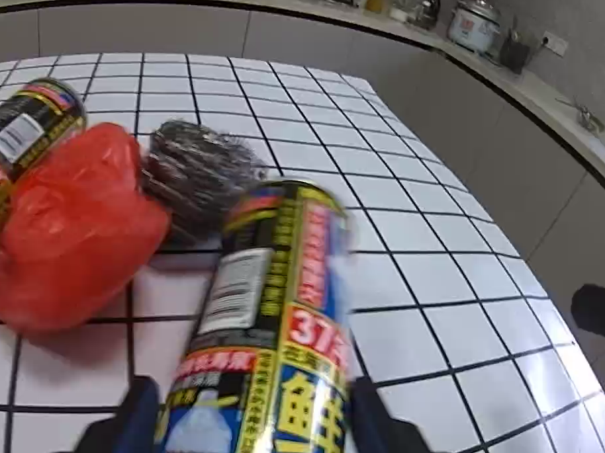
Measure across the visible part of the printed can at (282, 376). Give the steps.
True size: about 4.5 cm
Edge pixels: (185, 355), (347, 391)
Size in the image = sqrt((347 - 185)^2 + (391 - 355)^2) = 166 px
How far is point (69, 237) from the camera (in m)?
0.116
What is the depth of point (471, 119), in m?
1.309
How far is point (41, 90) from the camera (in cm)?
18.3
